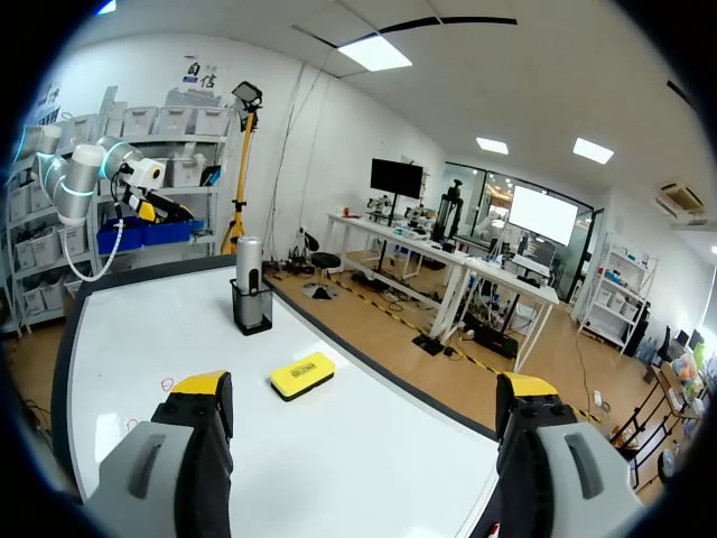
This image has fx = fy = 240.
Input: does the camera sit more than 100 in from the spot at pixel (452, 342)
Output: No.
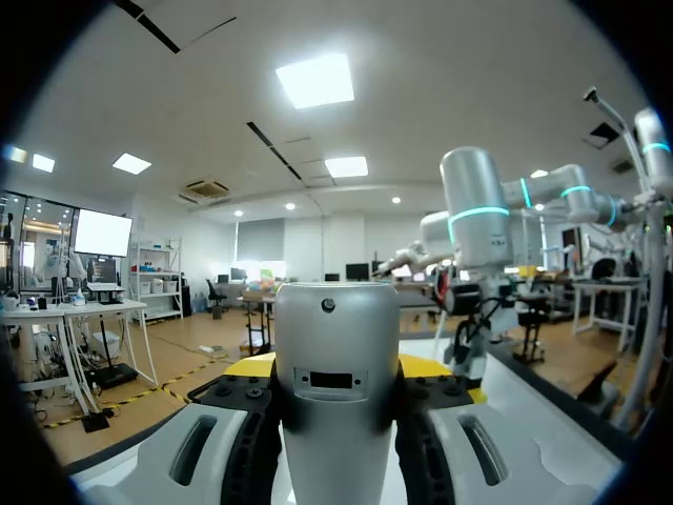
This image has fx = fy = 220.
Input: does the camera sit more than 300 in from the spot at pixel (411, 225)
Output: No.
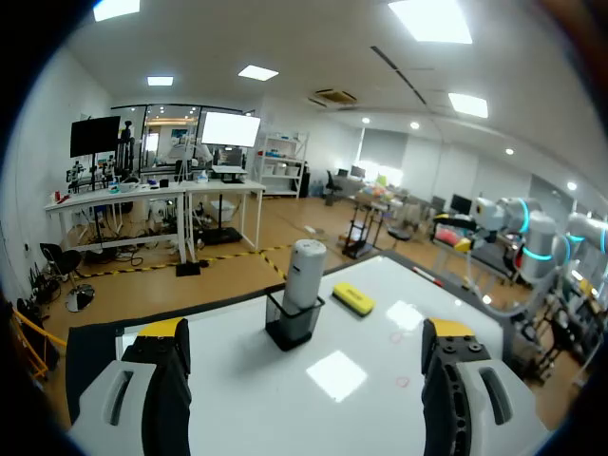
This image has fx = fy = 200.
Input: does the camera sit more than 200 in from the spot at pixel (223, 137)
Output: No.
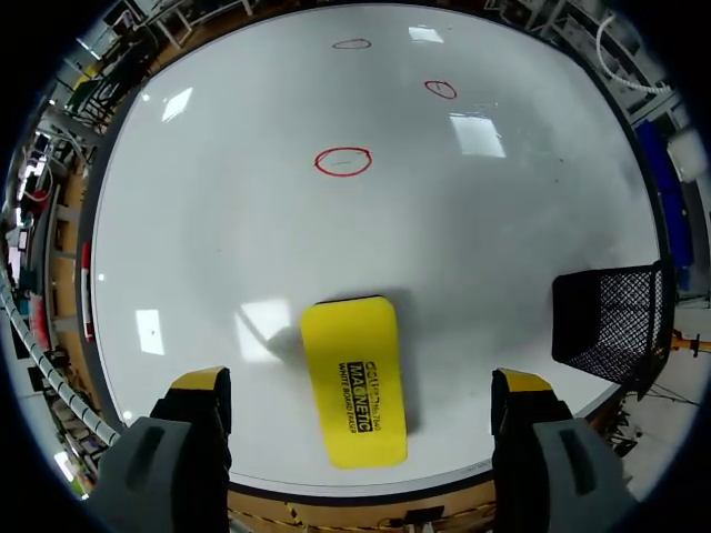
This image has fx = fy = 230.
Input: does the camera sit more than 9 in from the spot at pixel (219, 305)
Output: No.
